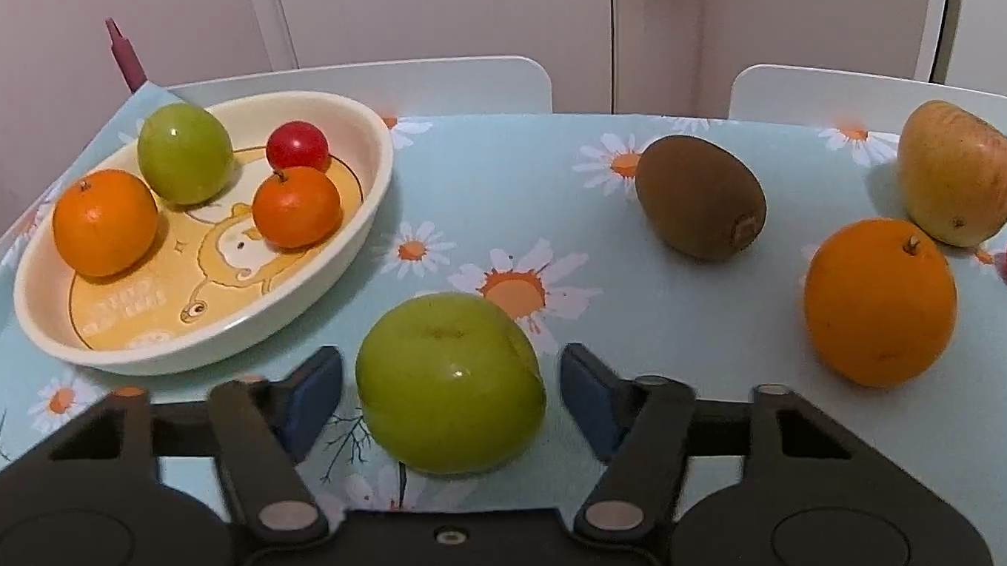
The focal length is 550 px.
Subtracting the camera distance of the green apple from that of the small red fruit near (297, 146), is the result positive or negative?
Positive.

If someone accidentally deleted half the image and the small red fruit near (297, 146) vanished, which half went, right or left?
Left.

Going from the bottom of the image toward the top, which do you get to later: the green apple or the small red fruit near (297, 146)?
The small red fruit.

If the green apple stays put and the small red fruit near (297, 146) is nudged sideways toward it, is the small red fruit near (297, 146) nudged right or left?
Right.

